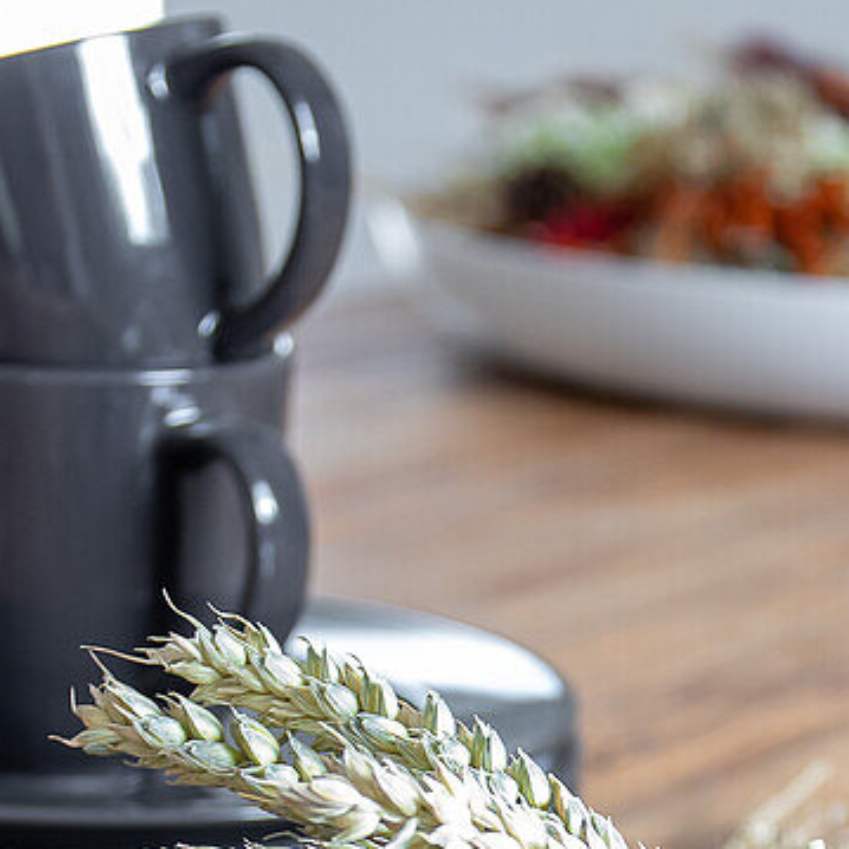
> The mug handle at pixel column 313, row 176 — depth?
87.2 centimeters
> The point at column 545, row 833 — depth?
62.0 centimeters
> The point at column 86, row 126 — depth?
84.2 centimeters
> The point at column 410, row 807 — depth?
61.4 centimeters
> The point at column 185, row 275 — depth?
86.6 centimeters
